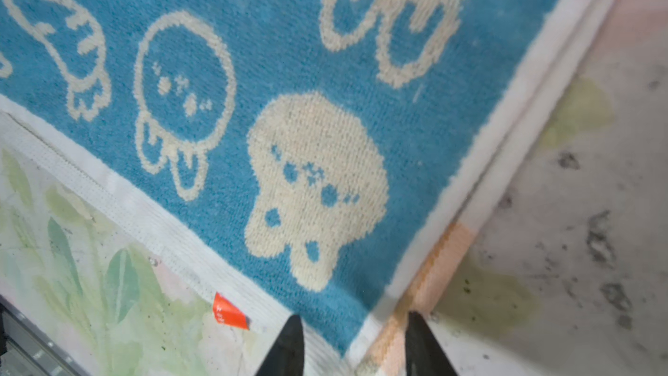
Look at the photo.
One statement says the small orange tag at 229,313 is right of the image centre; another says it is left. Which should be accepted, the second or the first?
The second.
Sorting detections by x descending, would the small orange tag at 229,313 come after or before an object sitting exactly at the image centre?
After.
